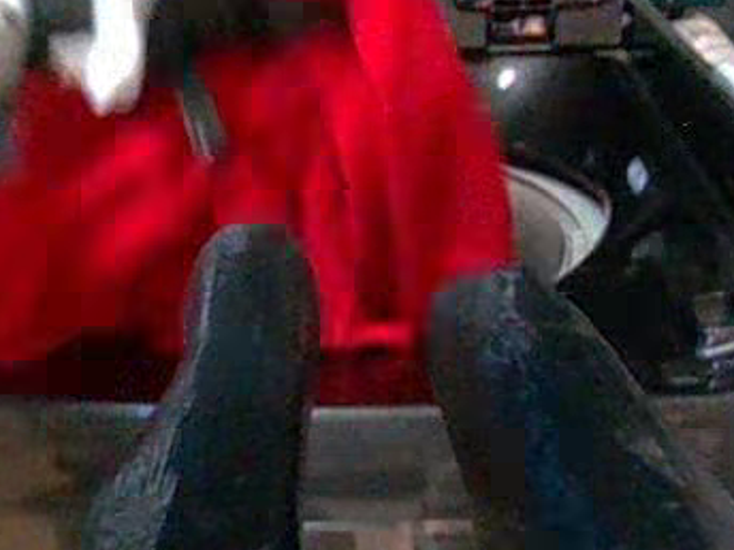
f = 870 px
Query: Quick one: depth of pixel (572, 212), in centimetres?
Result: Close to 55.1 centimetres.
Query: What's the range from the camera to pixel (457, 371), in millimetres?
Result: The depth is 87 millimetres.
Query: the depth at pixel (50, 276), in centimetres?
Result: 38.9 centimetres from the camera.
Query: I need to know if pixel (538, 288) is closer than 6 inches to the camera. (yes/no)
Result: Yes.
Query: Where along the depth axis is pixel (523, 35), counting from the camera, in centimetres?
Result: I'd estimate 67.0 centimetres.
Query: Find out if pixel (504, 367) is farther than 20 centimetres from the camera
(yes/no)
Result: No.
